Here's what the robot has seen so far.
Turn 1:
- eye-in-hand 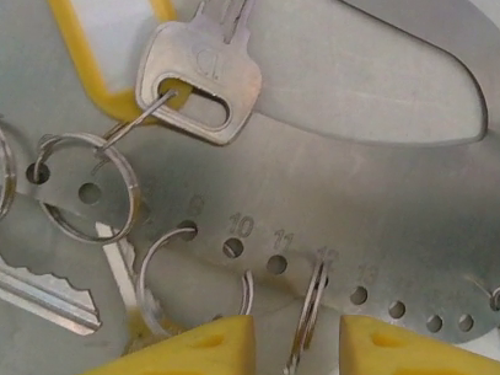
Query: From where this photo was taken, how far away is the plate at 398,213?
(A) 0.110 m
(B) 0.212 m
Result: A
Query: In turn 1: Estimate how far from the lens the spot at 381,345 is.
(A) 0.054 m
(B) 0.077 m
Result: B
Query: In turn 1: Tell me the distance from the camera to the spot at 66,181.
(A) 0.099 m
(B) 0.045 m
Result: A
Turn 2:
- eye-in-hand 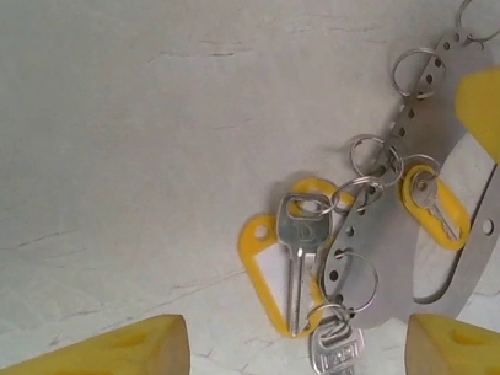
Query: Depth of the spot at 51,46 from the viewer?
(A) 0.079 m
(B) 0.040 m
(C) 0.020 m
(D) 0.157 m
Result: D
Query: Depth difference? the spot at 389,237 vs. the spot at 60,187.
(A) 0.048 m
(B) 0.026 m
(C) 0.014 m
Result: A
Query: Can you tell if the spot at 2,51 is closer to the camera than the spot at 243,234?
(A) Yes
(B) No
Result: A
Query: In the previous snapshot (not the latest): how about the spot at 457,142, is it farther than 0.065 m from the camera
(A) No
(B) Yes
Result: B
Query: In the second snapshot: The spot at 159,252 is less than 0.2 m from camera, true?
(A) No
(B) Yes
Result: B
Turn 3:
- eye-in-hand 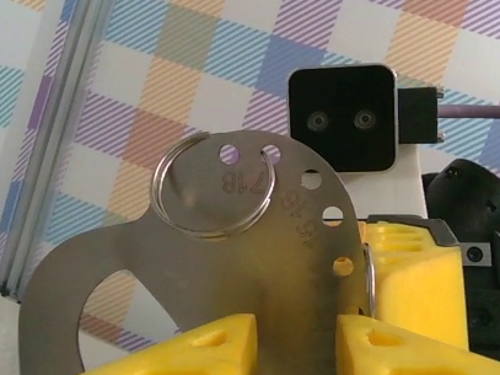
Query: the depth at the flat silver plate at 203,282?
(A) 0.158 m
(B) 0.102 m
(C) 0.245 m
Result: B
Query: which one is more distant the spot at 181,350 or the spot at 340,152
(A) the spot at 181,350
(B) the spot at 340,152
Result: B
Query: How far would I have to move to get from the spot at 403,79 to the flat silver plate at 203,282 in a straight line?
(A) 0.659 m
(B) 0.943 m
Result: A
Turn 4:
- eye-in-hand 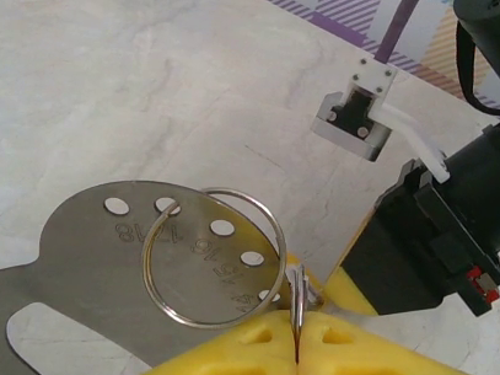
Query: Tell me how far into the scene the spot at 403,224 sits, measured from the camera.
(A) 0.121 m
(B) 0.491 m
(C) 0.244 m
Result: C
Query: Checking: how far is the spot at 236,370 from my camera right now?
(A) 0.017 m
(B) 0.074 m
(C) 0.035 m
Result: B
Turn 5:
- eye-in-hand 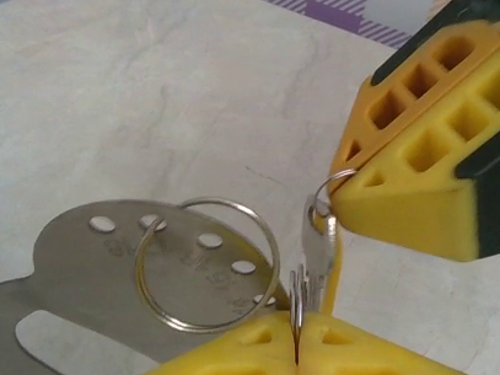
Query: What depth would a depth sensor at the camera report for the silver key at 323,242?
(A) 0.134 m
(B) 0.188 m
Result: A
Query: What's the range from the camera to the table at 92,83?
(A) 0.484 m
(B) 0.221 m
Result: A
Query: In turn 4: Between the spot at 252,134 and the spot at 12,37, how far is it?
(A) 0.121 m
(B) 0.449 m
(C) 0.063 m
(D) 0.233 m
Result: D
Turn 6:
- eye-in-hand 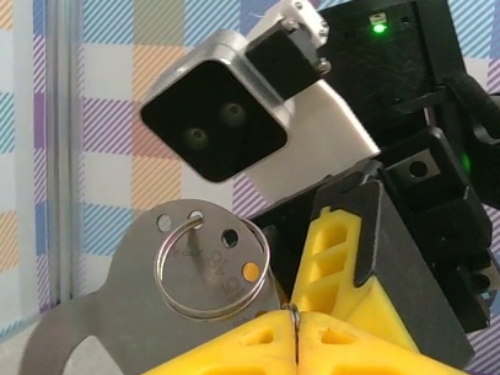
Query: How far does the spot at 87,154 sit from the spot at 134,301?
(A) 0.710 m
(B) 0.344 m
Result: A
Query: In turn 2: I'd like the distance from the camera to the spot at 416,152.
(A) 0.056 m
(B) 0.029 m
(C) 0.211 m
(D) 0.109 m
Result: C
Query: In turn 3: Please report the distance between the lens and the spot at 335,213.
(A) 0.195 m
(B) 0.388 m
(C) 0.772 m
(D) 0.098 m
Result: D
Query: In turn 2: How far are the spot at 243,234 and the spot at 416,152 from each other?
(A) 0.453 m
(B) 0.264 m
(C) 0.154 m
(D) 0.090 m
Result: D
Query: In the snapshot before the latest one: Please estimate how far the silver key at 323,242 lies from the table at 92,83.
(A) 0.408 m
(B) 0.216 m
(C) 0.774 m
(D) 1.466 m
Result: A
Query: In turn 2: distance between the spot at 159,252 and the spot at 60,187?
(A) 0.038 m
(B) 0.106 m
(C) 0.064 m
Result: A
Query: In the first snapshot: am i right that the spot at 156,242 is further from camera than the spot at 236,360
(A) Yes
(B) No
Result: A
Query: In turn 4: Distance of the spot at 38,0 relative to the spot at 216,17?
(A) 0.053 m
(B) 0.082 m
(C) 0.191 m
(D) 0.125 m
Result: C
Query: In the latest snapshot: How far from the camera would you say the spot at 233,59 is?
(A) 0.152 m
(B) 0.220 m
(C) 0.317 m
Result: A
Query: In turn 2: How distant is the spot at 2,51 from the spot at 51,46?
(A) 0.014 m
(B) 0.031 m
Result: A
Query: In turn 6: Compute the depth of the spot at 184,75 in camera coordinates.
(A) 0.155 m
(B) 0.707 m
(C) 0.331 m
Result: A
